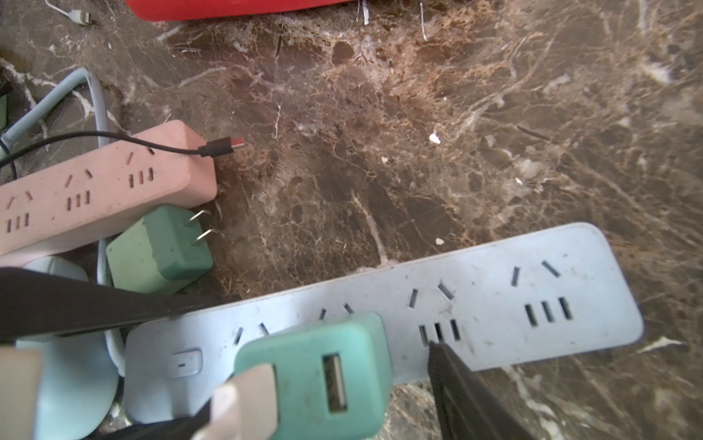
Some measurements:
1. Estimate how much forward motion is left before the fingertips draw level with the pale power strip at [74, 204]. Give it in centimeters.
about 7.1 centimeters
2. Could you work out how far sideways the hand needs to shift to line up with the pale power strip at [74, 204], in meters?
0.166 meters left
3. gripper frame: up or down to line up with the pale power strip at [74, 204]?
up
